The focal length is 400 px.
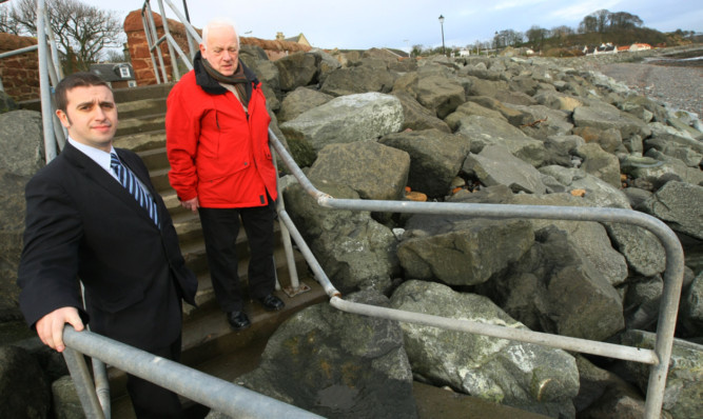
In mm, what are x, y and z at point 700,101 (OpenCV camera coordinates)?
(17869, -5533, 20516)

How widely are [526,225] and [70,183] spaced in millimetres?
2696

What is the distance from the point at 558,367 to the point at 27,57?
9.50 metres

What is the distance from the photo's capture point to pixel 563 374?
2.30 metres

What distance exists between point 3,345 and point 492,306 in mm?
2972

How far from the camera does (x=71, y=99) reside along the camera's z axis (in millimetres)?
1436

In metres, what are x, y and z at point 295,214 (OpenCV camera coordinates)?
(-0.46, 0.04, 3.31)

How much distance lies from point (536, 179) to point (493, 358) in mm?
3418

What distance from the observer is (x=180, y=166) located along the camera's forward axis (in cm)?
223

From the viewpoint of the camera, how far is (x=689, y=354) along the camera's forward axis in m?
2.52

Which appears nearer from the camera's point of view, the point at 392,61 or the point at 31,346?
the point at 31,346

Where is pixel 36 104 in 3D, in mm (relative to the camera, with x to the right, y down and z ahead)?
(-3593, -1196, 4566)

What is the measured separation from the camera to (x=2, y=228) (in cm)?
250

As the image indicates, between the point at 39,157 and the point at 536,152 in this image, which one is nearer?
the point at 39,157

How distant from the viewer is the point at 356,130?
16.2ft

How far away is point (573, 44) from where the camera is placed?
215 ft

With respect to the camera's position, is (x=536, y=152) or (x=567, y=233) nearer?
(x=567, y=233)

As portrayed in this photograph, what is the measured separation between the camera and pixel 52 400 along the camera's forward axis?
2246 millimetres

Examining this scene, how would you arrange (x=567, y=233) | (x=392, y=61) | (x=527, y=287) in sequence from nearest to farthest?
(x=527, y=287) → (x=567, y=233) → (x=392, y=61)

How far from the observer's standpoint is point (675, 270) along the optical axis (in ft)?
4.10

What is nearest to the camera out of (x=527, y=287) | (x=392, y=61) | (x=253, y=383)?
(x=253, y=383)

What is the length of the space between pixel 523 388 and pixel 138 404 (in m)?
1.99

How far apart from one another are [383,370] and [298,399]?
0.44 m
